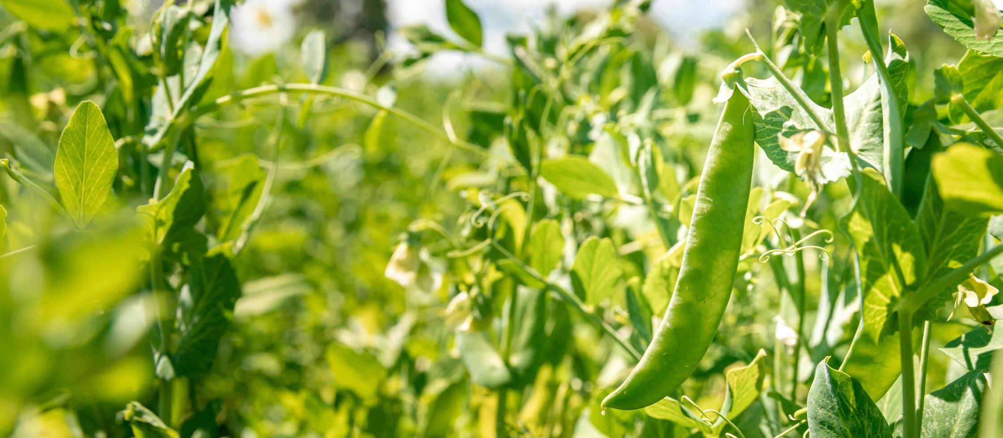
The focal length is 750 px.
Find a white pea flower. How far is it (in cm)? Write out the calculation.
Pixel: (807, 159)
Opposite edges: (802, 131), (803, 216)
Size in pixels = sqrt((803 - 802)^2 + (216 - 131)^2) = 85 px
Physical size: about 2.4 cm
Depth = focal length * physical size / size in pixels = 750 * 2.4 / 85 = 21.2 cm
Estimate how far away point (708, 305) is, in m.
0.233
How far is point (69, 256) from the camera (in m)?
0.131
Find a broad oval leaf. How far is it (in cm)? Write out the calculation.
Pixel: (85, 163)
Opposite edges: (81, 226), (89, 100)
Size in pixels = sqrt((89 - 81)^2 + (226 - 100)^2) = 126 px
Physical size: about 4.3 cm
Depth = focal length * physical size / size in pixels = 750 * 4.3 / 126 = 25.6 cm
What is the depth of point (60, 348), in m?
0.147
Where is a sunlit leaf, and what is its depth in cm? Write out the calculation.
Pixel: (596, 270)
Opposite edges: (591, 305), (600, 238)
Size in pixels = sqrt((600 - 591)^2 + (305 - 238)^2) = 68 px
Physical size: about 2.8 cm
Depth = focal length * physical size / size in pixels = 750 * 2.8 / 68 = 30.9 cm
